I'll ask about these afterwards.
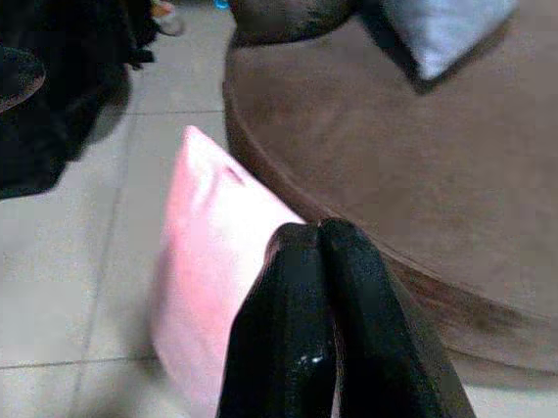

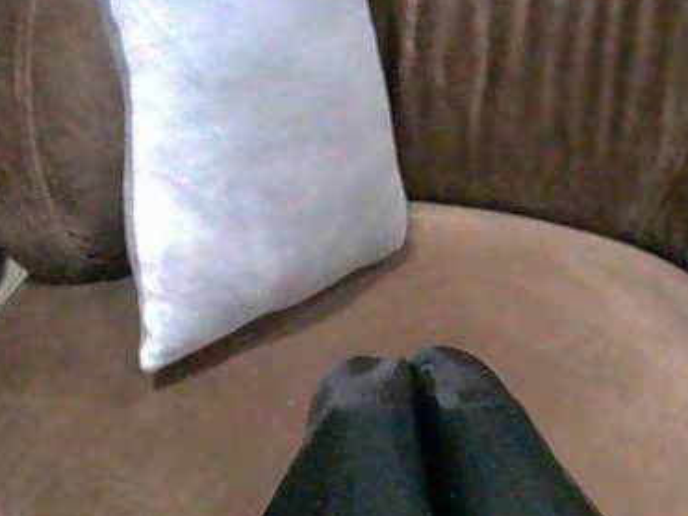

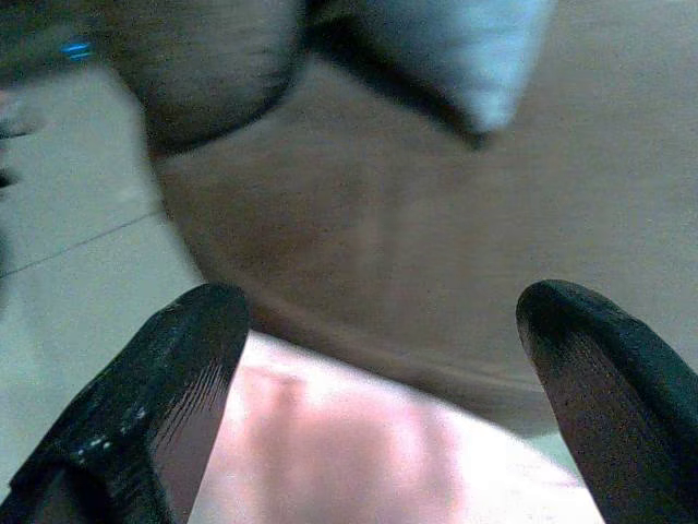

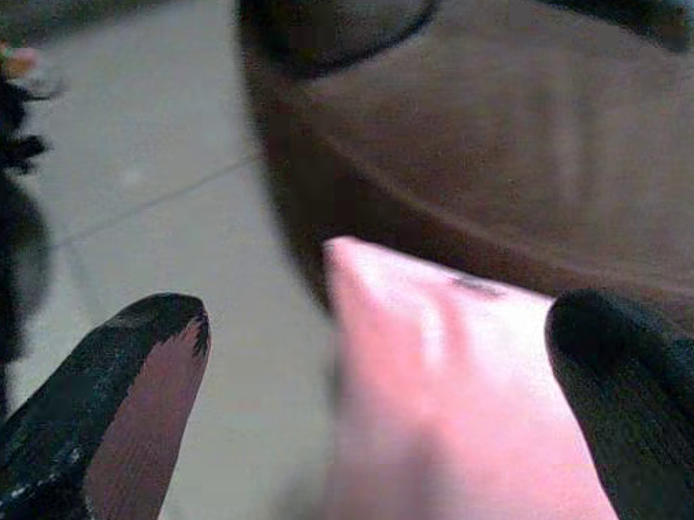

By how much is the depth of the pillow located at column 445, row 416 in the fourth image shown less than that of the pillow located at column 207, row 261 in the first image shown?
4.9 centimeters
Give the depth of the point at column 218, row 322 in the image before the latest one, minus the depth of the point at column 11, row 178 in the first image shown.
-68.2 centimeters
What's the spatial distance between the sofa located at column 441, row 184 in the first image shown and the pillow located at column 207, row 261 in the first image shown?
About 21.1 centimeters
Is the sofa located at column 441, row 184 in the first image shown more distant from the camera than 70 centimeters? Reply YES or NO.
NO
